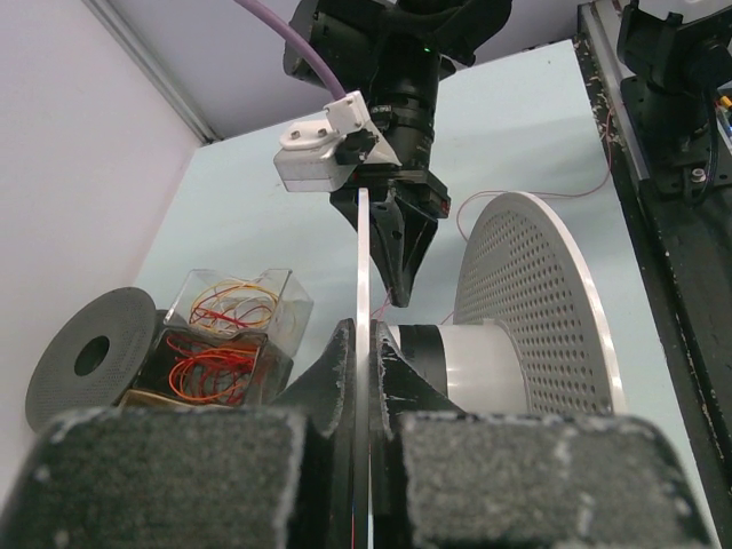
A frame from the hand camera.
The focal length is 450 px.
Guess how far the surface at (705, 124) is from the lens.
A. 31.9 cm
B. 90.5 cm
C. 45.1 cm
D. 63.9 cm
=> C.
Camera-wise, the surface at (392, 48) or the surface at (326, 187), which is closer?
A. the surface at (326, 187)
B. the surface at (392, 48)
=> A.
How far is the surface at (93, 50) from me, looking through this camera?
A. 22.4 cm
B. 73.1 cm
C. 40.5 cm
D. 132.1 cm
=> B.
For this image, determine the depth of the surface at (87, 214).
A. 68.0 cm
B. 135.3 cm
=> A.
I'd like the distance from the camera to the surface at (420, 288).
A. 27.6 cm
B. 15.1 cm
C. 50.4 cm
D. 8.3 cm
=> C.
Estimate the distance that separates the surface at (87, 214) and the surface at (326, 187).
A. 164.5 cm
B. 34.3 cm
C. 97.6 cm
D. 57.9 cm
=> D.
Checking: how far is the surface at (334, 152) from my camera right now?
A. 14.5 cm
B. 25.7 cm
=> B.
